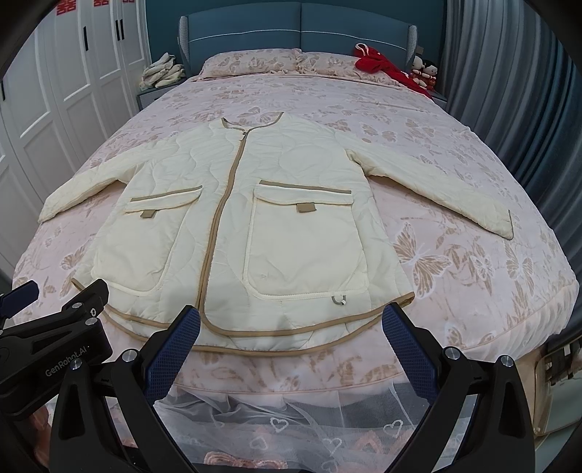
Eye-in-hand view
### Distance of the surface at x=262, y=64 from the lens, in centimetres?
About 109.2 cm.

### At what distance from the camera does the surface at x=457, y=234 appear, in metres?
Roughly 0.349 m.

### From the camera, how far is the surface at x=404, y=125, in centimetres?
It's about 67.1 cm away.

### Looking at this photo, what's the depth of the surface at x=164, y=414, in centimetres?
Looks like 18.4 cm.

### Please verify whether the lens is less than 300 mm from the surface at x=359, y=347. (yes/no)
Yes

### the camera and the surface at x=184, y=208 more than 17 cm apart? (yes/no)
Yes

